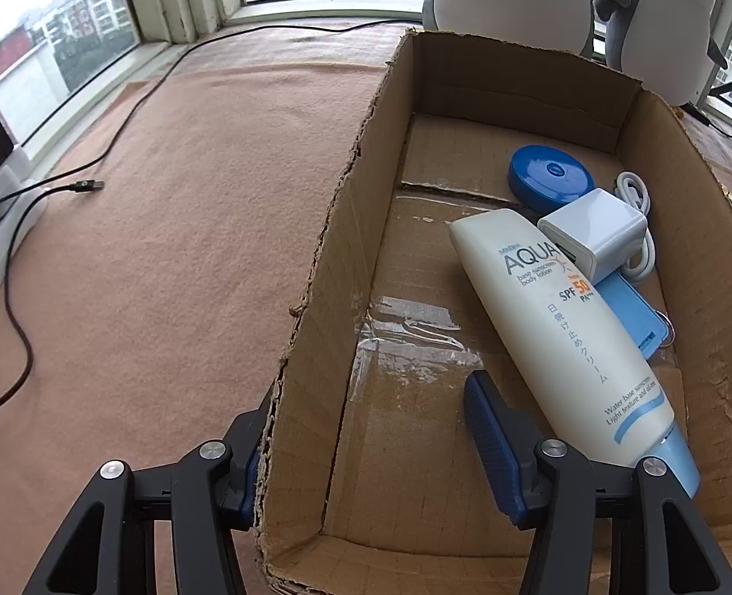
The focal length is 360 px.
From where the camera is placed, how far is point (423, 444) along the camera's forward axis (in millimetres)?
125

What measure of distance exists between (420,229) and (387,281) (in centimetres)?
3.5

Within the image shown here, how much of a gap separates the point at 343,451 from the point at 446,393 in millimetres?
45

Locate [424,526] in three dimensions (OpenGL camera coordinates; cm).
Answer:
(2.0, -8.1, -10.8)

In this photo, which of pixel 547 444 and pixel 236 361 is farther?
pixel 236 361

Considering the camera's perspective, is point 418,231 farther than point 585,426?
Yes

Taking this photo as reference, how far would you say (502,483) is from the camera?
7.3 centimetres

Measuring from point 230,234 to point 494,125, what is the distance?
189 mm

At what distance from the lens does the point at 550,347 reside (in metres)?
0.11

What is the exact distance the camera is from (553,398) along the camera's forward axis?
104mm

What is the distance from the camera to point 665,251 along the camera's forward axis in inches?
5.81

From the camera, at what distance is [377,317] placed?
15.4 centimetres

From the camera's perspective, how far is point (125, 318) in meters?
0.17

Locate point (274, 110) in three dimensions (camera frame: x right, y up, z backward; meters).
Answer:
(-0.077, 0.153, -0.262)

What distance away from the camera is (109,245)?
0.21 m

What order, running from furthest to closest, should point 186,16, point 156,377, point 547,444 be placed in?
point 186,16 > point 156,377 > point 547,444

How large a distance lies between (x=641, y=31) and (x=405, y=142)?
28.9 centimetres

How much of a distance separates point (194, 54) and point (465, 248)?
46.9 cm

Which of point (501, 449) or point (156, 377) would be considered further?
point (156, 377)

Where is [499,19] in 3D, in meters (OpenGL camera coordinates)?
(0.128, 0.273, -0.257)

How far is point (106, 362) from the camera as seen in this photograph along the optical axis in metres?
0.16

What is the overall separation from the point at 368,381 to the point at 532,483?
8.1 centimetres

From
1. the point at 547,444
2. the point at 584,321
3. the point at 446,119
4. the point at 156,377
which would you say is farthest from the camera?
the point at 446,119
